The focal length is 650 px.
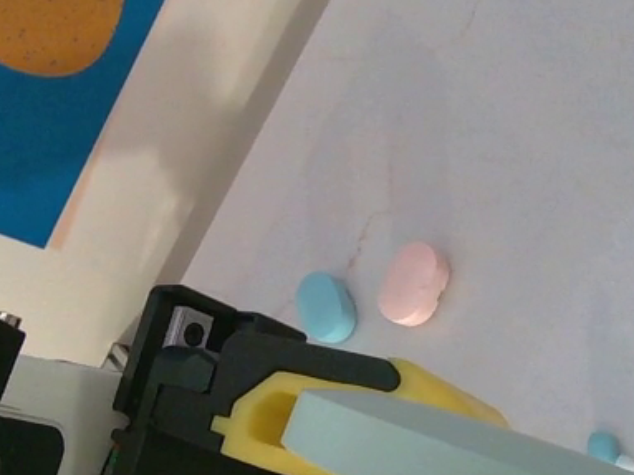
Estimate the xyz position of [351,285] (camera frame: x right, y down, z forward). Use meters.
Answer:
(0.027, 0.039, 0.526)

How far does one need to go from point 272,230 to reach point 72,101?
224 millimetres

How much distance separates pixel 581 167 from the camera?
0.436 metres

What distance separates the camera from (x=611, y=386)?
14.82 inches

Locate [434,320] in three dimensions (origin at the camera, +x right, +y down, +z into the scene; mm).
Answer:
(83, 59, 466)

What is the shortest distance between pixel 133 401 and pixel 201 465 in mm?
21

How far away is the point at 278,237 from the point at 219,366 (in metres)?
0.475

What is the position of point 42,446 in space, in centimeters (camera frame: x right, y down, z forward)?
(-4.7, 3.5, 10.4)

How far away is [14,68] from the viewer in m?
0.562

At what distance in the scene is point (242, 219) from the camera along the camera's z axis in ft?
2.116

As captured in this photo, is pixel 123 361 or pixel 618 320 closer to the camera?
pixel 618 320

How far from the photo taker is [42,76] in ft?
1.900

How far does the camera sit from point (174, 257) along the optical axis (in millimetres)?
721

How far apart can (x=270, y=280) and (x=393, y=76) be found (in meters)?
0.206

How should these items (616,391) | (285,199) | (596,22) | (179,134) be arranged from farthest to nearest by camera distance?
(179,134) → (285,199) → (596,22) → (616,391)

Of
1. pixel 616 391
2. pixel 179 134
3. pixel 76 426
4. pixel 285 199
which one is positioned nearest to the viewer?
pixel 76 426

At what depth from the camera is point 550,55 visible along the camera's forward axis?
0.482 meters

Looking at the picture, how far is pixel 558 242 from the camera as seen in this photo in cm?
42.8

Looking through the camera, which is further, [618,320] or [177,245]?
[177,245]

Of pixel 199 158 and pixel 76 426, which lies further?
pixel 199 158

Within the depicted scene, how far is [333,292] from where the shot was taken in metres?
0.504

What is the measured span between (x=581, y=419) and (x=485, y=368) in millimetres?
68
